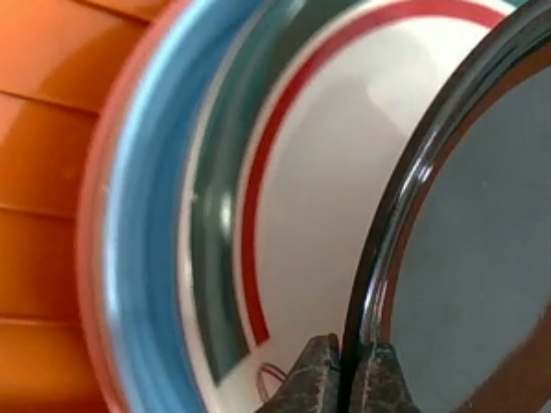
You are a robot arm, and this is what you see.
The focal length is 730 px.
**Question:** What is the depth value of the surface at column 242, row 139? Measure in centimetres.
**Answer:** That's 18.0 centimetres.

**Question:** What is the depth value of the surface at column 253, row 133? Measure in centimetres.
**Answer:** That's 18.1 centimetres.

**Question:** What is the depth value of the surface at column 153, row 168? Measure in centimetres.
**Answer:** That's 17.1 centimetres.

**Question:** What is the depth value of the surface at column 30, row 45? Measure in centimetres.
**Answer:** That's 22.1 centimetres.

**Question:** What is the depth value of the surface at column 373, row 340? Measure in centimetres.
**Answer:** That's 13.7 centimetres.

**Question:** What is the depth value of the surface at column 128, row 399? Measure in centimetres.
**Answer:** That's 16.6 centimetres.

